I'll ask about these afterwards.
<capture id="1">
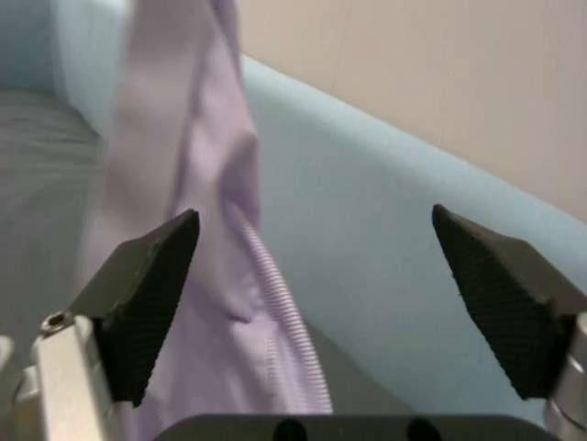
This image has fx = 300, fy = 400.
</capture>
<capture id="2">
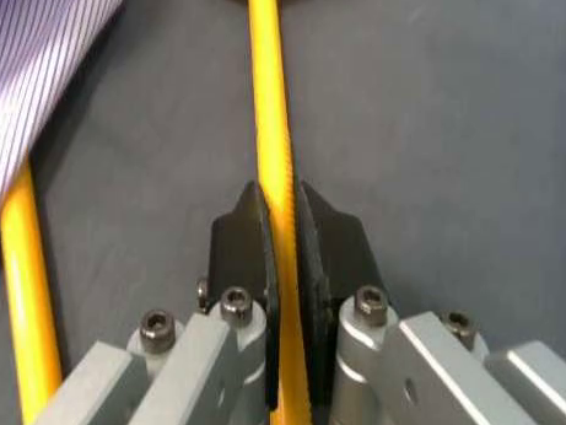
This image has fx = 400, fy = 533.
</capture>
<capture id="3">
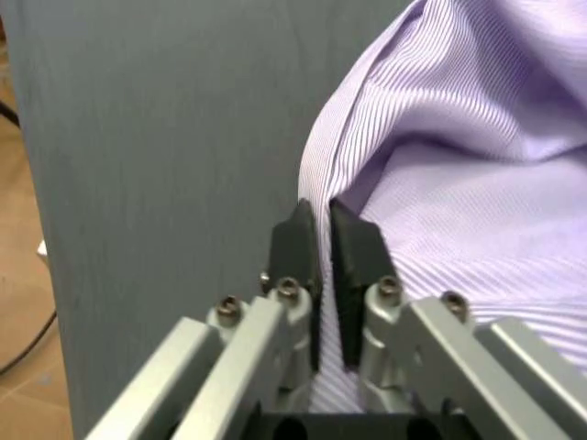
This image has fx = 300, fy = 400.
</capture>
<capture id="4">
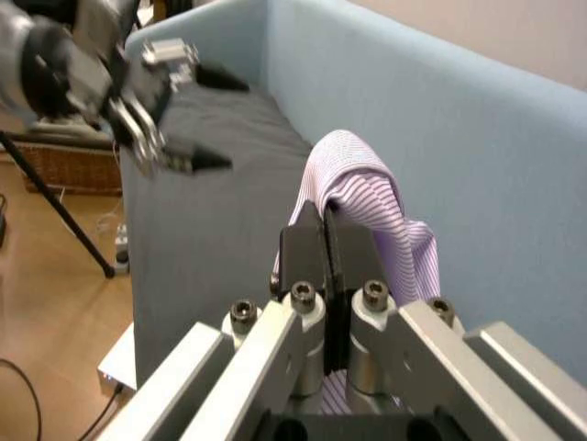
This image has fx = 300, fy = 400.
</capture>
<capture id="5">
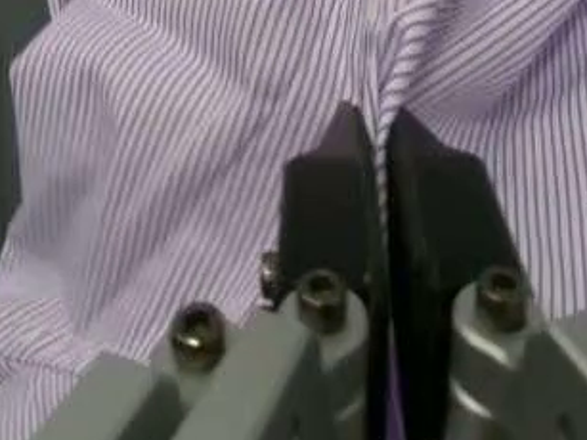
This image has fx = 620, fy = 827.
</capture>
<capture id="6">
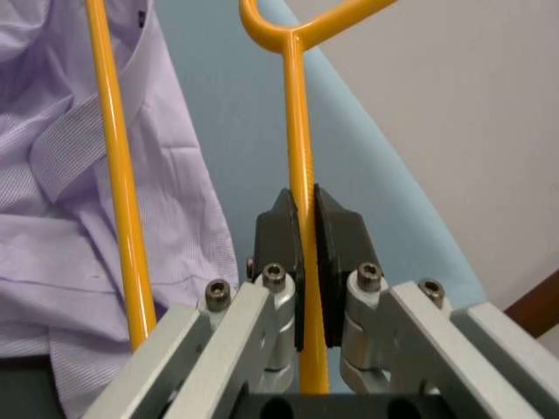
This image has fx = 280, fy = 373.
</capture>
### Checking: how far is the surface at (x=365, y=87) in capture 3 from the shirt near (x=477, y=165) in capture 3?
Approx. 7.0 centimeters

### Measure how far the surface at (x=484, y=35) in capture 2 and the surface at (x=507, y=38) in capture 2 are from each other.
Approx. 0.9 centimeters

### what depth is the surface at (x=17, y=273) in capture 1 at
Approx. 54.6 centimeters

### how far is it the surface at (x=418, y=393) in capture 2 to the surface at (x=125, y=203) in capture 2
Approx. 12.0 centimeters

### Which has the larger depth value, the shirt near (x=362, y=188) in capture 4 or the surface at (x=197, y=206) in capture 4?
The surface at (x=197, y=206) in capture 4

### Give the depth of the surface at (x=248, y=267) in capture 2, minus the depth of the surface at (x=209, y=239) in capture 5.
-4.8 centimeters

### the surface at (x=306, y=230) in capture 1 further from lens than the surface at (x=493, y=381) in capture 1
Yes

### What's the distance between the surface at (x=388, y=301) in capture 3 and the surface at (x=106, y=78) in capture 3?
Approx. 27.4 centimeters

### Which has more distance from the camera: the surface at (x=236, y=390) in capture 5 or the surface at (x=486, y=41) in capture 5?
The surface at (x=486, y=41) in capture 5

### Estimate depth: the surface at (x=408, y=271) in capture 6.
Approx. 51.3 centimeters

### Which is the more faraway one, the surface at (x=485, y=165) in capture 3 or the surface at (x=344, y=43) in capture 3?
The surface at (x=344, y=43) in capture 3

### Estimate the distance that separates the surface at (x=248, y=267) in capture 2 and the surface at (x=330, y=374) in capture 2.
Approx. 2.9 centimeters

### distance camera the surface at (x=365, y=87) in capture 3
Approx. 14.8 centimeters

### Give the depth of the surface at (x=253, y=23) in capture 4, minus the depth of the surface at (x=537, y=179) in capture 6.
85.6 centimeters

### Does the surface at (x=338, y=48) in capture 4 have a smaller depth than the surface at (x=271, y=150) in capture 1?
No

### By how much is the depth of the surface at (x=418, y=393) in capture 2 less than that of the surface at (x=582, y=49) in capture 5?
7.3 centimeters

